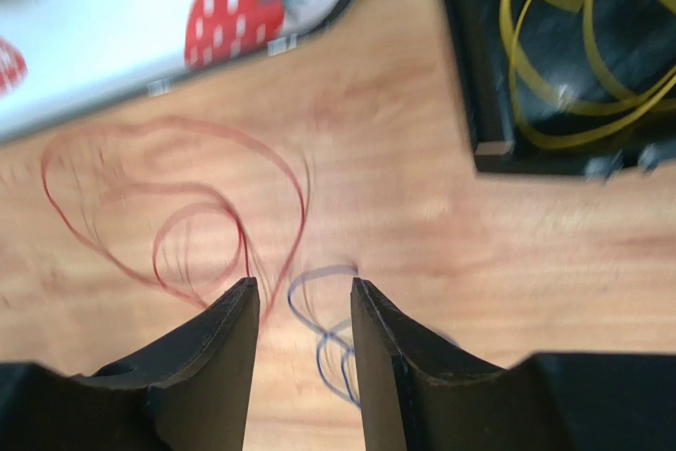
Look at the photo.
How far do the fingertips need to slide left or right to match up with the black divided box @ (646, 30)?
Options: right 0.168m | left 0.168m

right 0.168m

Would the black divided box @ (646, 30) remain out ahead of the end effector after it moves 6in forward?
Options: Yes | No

No

